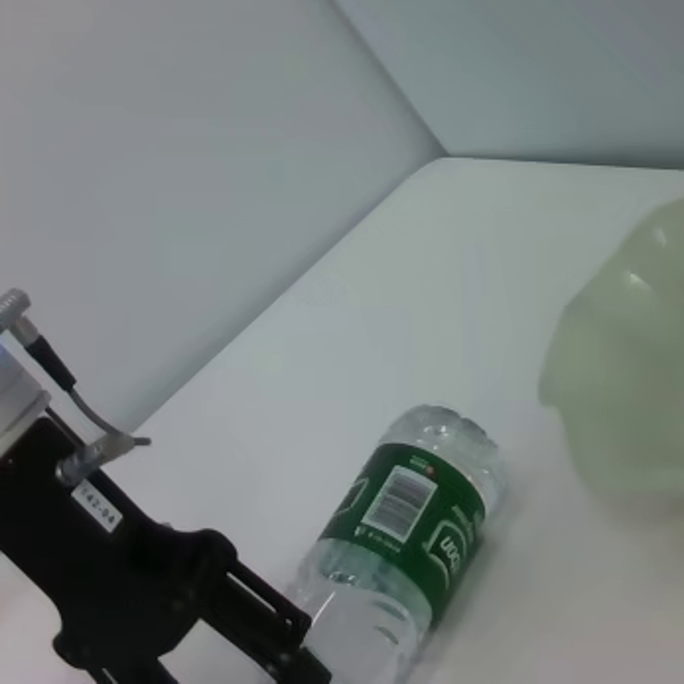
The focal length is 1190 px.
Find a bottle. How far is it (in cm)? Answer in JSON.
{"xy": [381, 574], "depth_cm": 47.8}
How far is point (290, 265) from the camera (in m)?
0.951
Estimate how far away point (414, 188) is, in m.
0.954
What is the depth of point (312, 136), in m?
0.947
